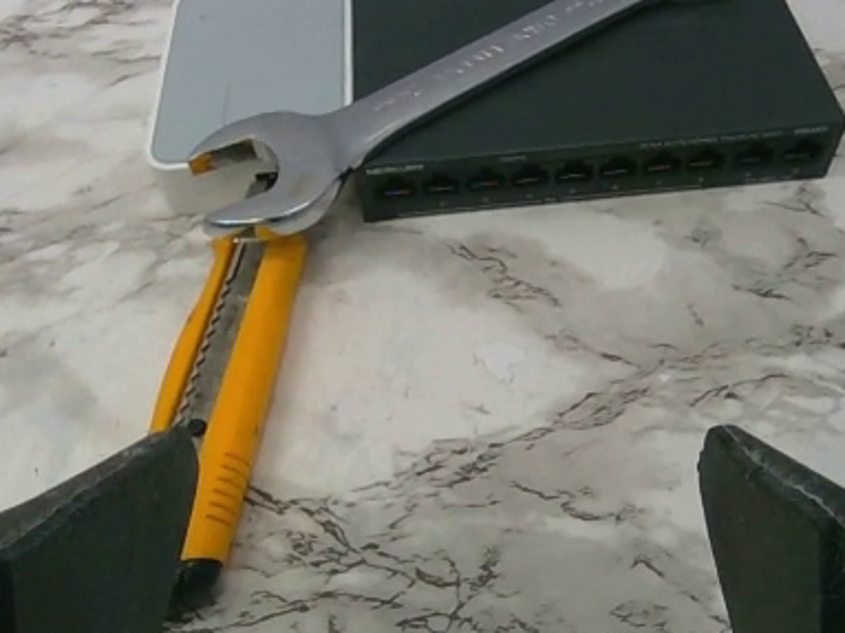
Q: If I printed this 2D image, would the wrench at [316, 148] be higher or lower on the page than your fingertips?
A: higher
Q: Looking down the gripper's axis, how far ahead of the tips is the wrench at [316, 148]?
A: about 13.4 cm
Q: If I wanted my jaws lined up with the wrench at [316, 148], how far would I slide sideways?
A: 4.3 cm to the left
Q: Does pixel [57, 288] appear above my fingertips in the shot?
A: yes
